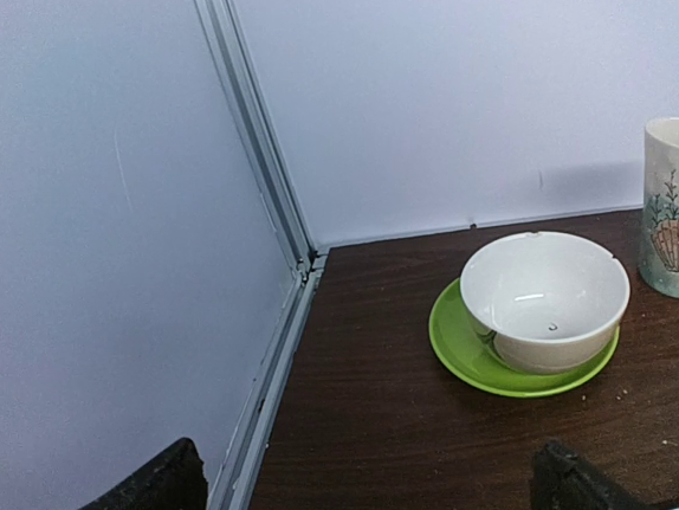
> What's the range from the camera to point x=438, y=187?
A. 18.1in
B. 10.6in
A.
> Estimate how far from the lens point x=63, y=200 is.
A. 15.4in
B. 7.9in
B.
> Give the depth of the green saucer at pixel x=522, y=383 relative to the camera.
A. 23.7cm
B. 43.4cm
A.
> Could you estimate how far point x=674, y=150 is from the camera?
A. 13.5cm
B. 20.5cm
B.
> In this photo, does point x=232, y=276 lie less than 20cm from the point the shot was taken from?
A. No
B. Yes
A.
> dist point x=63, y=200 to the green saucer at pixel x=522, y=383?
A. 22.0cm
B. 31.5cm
B.
